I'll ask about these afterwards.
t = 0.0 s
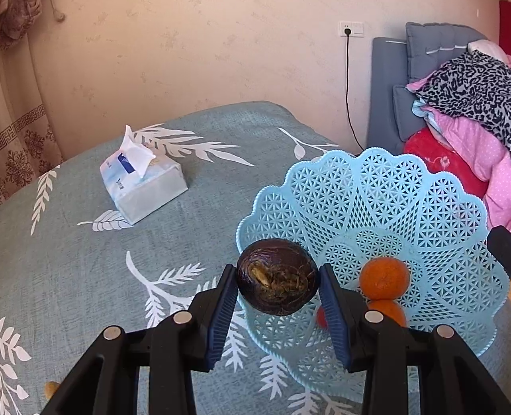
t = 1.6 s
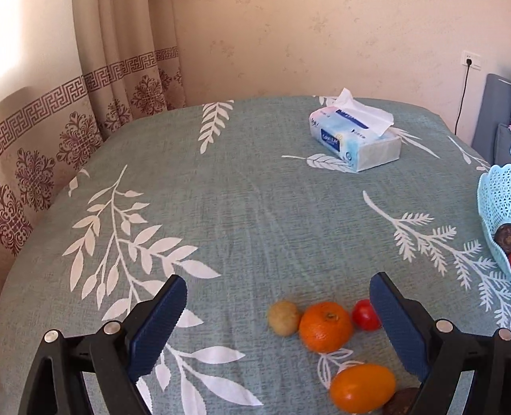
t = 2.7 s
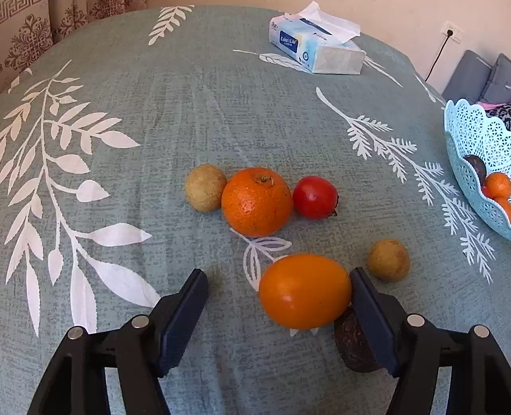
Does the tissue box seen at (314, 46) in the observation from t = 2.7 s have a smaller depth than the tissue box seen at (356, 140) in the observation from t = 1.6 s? yes
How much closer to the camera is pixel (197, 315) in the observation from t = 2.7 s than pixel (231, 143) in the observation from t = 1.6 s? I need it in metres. 0.295
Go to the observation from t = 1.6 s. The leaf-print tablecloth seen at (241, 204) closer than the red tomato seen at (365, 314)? no
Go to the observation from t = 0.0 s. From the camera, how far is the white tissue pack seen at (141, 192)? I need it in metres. 0.268
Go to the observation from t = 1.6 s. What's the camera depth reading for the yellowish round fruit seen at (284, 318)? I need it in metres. 0.164
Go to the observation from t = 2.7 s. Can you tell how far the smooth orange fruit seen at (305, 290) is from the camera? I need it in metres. 0.097
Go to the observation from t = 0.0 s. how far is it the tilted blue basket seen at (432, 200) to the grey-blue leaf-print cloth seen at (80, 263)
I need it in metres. 0.390
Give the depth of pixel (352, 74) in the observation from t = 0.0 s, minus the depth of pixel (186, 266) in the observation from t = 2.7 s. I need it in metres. 1.036
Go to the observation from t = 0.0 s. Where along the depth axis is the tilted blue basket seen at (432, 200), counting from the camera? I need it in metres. 0.189
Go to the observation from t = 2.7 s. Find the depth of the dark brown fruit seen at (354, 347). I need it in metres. 0.094
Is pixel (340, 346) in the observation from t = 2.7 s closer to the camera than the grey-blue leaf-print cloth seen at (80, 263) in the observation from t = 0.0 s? yes
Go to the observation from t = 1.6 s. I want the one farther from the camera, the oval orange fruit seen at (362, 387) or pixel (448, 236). pixel (448, 236)
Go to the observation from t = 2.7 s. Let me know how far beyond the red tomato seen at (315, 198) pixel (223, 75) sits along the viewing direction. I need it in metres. 0.096
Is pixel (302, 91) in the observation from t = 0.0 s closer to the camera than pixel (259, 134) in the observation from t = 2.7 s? no
